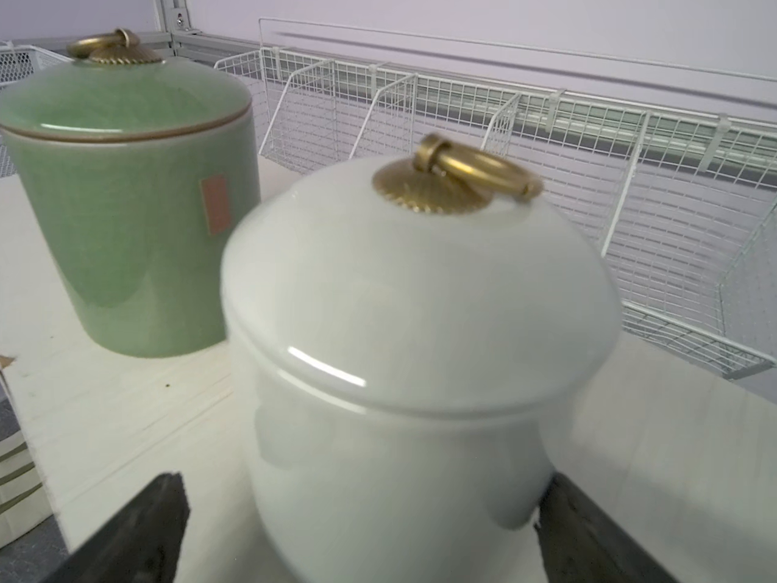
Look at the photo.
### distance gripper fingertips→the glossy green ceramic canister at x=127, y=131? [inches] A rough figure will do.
4 inches

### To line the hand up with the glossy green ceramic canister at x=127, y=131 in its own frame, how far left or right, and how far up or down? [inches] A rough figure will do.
left 3 inches; up 3 inches

